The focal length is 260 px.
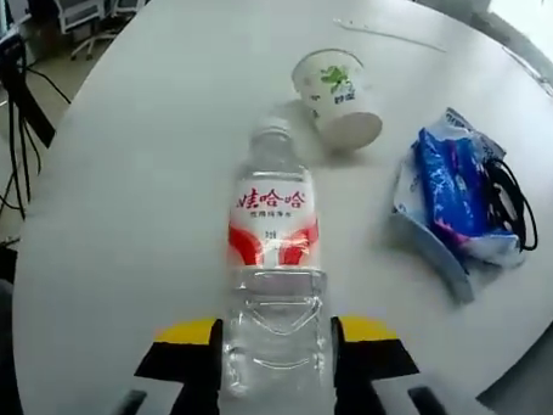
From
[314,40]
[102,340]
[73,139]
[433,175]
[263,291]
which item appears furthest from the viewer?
[314,40]

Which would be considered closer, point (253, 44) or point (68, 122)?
point (68, 122)

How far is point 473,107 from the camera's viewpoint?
0.310 m

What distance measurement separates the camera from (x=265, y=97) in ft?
0.838

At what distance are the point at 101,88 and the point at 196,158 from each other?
0.714 feet

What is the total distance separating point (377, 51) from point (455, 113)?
0.615 feet

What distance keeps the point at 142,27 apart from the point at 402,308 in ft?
2.001

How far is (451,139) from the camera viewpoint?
206 mm

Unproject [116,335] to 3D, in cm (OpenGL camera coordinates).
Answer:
(-10.9, -8.7, -13.4)

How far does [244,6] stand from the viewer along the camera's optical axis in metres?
0.430

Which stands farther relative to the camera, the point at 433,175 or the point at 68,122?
the point at 68,122

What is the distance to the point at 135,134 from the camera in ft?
0.722

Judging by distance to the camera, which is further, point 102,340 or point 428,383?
point 102,340

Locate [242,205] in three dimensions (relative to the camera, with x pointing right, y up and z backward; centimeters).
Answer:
(-1.6, 0.1, -12.3)

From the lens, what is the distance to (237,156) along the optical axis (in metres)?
0.213

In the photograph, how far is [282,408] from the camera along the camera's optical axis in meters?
0.122

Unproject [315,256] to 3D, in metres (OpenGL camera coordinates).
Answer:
(0.018, -0.022, -0.113)

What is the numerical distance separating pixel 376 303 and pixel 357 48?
1.264ft

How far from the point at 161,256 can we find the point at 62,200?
0.127m

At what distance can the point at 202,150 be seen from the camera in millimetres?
214

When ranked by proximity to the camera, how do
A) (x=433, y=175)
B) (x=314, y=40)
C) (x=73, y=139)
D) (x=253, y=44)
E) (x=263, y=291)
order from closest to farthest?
(x=263, y=291)
(x=433, y=175)
(x=73, y=139)
(x=253, y=44)
(x=314, y=40)

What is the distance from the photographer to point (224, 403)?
0.397 ft

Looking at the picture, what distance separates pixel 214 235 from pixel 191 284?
0.038 meters
